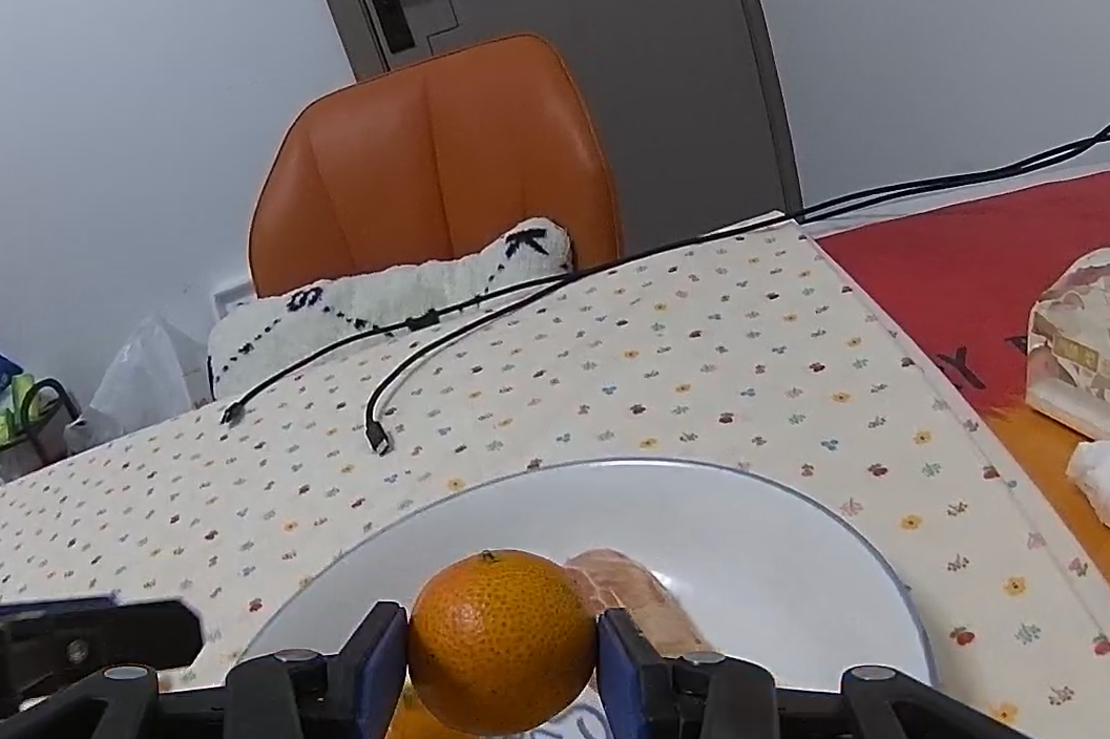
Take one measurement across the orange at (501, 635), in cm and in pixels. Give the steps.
Real span ≈ 3.2 cm
Opposite edges: (501, 550), (501, 734)
Span in pixels = 734 − 550 = 184 px
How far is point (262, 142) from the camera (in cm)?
158.8
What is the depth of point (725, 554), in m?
0.236
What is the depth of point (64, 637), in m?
0.154
